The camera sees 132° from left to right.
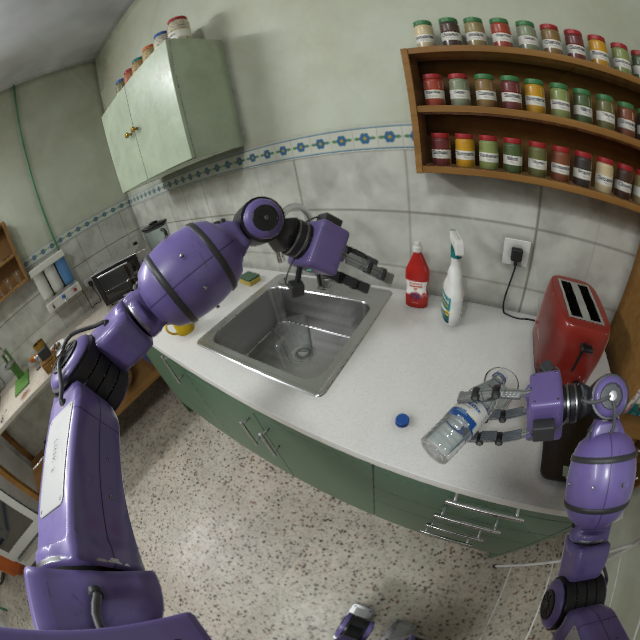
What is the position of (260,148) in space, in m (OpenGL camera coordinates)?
(-0.228, 0.656, -0.907)

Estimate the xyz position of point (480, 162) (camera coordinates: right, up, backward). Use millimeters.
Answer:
(397, 390, -530)

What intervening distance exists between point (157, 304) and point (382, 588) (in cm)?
138.1

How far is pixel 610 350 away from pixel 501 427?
54.0cm

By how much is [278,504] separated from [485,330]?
4.180ft

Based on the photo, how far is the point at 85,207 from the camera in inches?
55.03

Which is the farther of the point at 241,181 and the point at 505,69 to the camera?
the point at 241,181

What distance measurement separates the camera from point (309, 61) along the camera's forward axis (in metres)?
0.607

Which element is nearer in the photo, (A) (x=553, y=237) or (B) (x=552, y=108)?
(B) (x=552, y=108)

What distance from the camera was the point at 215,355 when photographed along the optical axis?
85.3 centimetres

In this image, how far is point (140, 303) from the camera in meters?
0.309

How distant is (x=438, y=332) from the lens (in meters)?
0.763

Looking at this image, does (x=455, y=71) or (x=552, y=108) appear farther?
(x=455, y=71)

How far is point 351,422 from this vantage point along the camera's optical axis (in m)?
0.585

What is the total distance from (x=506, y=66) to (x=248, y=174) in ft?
3.268

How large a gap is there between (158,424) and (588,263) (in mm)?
2529

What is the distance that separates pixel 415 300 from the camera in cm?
85.3

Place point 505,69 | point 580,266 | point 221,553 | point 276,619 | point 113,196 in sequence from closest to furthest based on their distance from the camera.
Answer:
point 505,69 < point 580,266 < point 276,619 < point 221,553 < point 113,196

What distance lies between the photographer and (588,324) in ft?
1.333

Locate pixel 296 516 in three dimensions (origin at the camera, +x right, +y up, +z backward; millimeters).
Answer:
(-119, -993, -1157)

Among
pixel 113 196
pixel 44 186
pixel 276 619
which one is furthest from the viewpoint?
pixel 113 196

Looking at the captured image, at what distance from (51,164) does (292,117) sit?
1833 mm

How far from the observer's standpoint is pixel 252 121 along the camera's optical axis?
2.777 feet
